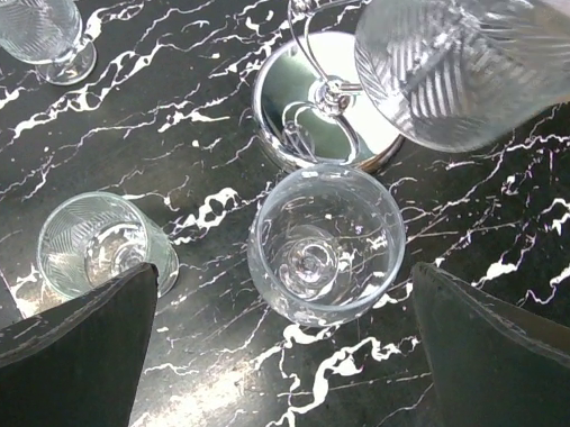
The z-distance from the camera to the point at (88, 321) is 98 mm.
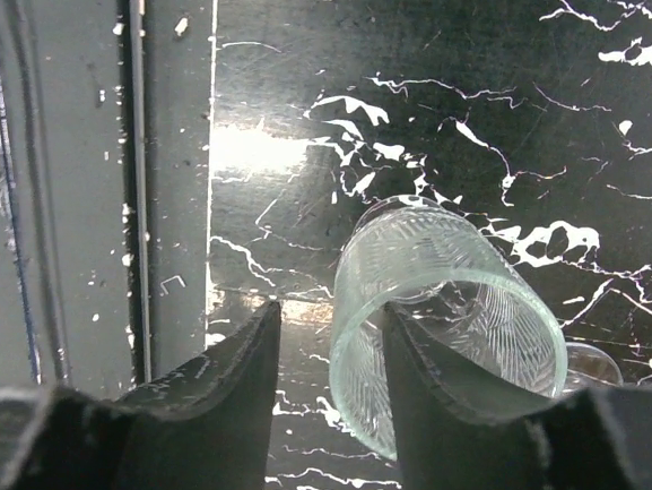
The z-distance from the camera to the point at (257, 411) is 101 mm.
